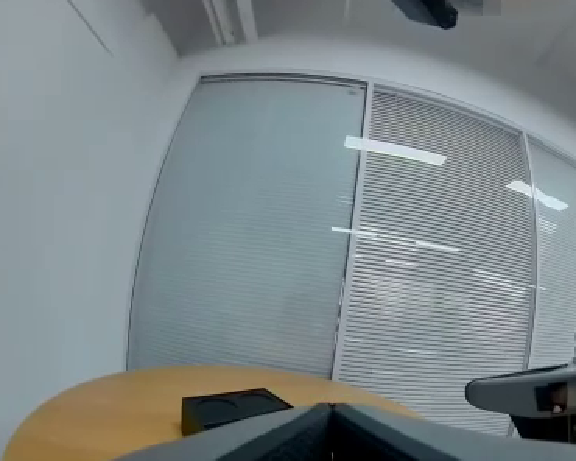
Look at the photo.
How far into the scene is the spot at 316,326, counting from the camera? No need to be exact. about 0.92m
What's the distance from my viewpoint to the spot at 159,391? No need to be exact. about 0.52m
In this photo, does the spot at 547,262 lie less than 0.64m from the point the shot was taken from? no
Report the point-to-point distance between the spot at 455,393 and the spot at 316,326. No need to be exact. about 0.74m
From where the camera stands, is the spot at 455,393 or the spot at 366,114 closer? the spot at 455,393
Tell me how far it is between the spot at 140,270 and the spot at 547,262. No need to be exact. about 2.13m
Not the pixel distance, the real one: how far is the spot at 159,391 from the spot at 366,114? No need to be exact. about 1.43m
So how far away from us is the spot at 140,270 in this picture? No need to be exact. about 1.09m
